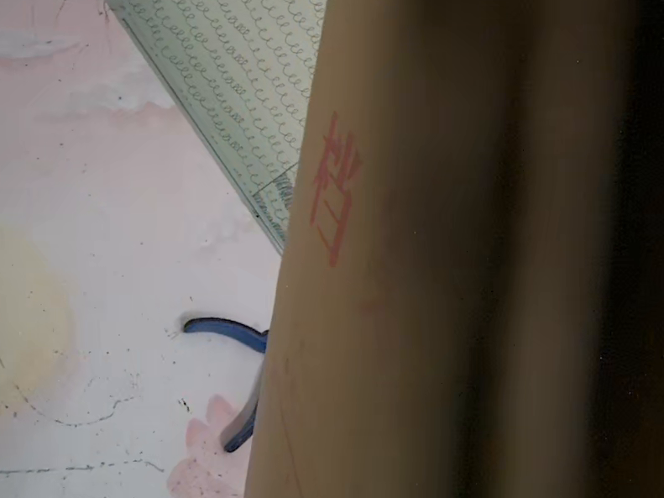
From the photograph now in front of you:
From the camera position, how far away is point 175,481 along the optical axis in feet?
1.85

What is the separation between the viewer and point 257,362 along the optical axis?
27.29 inches

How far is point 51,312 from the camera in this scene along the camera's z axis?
21.62 inches

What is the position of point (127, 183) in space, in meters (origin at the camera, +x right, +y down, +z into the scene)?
(-0.206, -0.072, 0.667)

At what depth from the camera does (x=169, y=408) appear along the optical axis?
0.59 m

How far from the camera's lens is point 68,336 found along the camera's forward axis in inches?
21.71

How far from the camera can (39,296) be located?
54.7cm

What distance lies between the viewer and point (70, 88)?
663mm

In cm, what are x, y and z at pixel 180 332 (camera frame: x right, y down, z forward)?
(-13.9, 7.0, 63.5)

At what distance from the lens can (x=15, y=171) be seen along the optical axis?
1.897ft

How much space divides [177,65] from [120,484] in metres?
0.53

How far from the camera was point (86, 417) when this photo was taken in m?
0.54

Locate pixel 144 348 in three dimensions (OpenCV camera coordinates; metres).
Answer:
(-0.159, 0.078, 0.597)
